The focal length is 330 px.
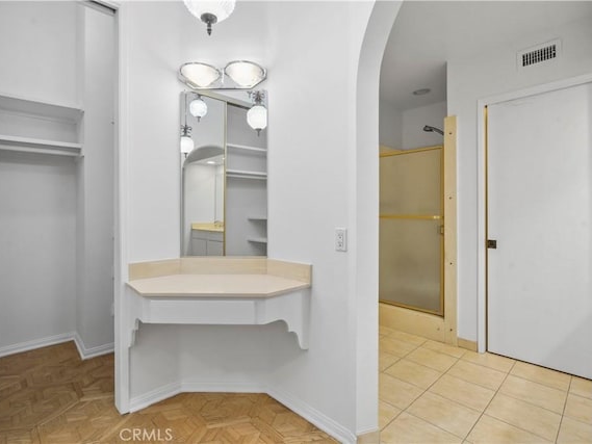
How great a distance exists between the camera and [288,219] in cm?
205

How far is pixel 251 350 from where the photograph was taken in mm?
2198

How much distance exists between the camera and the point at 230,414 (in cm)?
197

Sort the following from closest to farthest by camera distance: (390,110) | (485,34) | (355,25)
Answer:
(355,25) < (485,34) < (390,110)

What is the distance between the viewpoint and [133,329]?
6.27 feet

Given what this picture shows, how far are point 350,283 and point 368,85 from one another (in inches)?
39.8

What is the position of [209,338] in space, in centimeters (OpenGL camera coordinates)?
(-58, -78, -219)

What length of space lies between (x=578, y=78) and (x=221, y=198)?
8.93ft

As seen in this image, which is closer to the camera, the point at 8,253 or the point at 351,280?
the point at 351,280

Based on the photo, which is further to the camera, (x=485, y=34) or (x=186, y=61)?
(x=485, y=34)

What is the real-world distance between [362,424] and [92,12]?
12.1 ft

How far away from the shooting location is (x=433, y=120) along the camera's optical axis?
4.24 meters

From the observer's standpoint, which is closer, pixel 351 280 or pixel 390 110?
pixel 351 280

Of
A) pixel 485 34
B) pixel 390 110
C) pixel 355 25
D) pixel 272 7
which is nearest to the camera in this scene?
pixel 355 25

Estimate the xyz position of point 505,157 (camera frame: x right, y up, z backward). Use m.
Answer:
(1.75, 0.54, -2.79)

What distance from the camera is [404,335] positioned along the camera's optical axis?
332cm

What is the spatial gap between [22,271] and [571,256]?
14.8 feet

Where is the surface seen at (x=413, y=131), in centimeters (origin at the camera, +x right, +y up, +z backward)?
(156, 120, -439)

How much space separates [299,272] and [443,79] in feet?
9.32

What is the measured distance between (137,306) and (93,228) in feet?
4.35

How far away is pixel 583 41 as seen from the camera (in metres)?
2.40

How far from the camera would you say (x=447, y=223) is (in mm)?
3093

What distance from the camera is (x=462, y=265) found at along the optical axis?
119 inches
